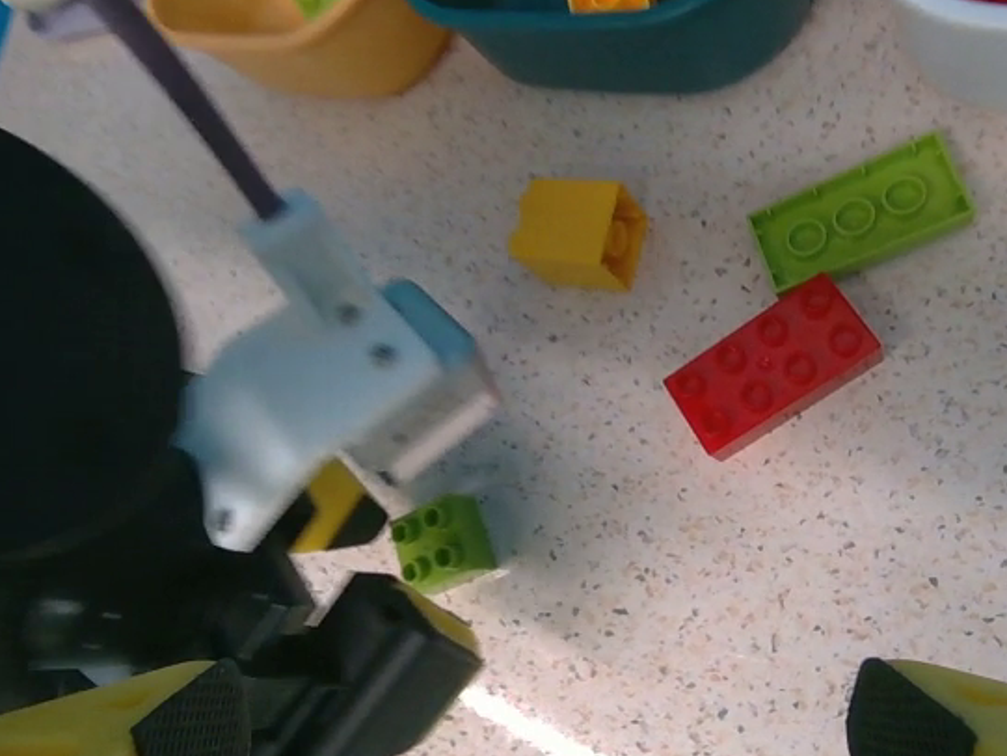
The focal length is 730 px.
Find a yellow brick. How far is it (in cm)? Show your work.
Position in the image: (576, 229)
Edges: (516, 225), (642, 239)
Span in the image = sqrt((642 - 516)^2 + (239 - 225)^2) = 127 px
Actual span: about 4.9 cm
Depth = focal length * actual span / span in the image = 730 * 4.9 / 127 = 28.2 cm
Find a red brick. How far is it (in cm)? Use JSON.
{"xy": [775, 364], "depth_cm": 23.7}
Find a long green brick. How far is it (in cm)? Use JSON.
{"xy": [860, 207], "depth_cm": 24.2}
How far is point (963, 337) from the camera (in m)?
0.230
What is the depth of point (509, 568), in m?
0.289
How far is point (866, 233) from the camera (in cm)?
23.9
